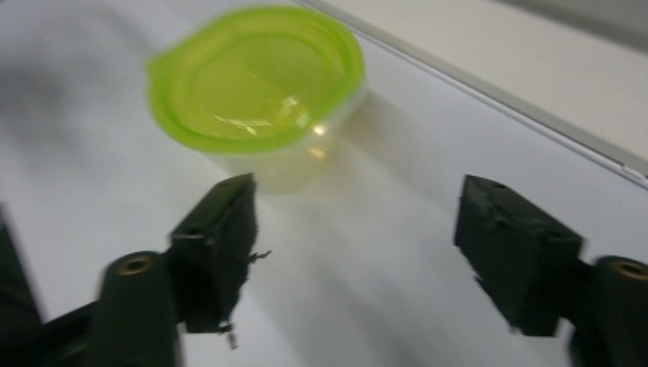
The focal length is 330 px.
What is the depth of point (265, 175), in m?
0.204
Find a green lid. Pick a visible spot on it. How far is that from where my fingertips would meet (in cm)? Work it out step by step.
Where the fingertips would meet: pixel (349, 202), depth ≈ 11.2 cm
Green lid: pixel (262, 74), depth ≈ 18.0 cm
Ahead = object depth - fingertip depth = 18.0 - 11.2 = 6.8 cm
Right of the fingertips ≈ -4.2 cm
Down from the fingertips ≈ -6.6 cm
Total distance = √(ahead² + right² + down²) = √(6.8² + (-4.2)² + (-6.6)²) = 10.4 cm
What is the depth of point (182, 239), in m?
0.068
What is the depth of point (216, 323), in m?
0.073
